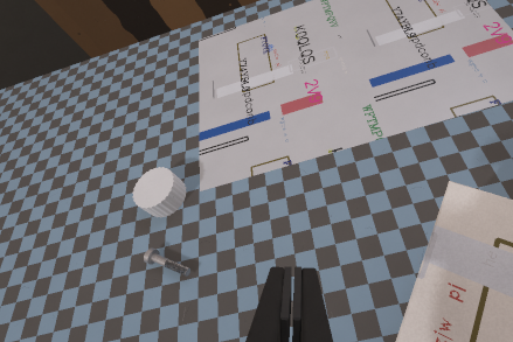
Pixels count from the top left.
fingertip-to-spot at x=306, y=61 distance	26.0 cm
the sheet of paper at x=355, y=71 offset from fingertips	right by 5.2 cm, up by 6.1 cm, forward by 22.4 cm
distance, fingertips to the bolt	17.0 cm
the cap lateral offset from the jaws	left by 11.3 cm
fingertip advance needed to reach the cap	15.1 cm
